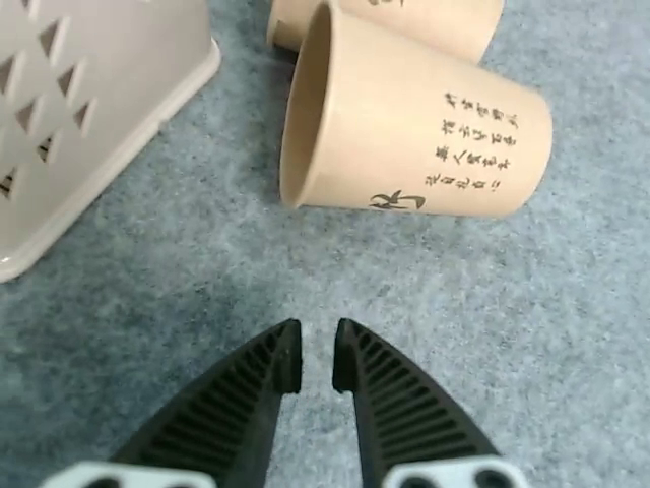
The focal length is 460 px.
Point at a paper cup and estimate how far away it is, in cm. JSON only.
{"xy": [398, 126], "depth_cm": 14.2}
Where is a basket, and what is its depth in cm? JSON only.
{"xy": [95, 71], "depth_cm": 14.2}
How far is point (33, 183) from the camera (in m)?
0.143
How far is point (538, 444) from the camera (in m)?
0.171
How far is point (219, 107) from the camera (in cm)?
20.2
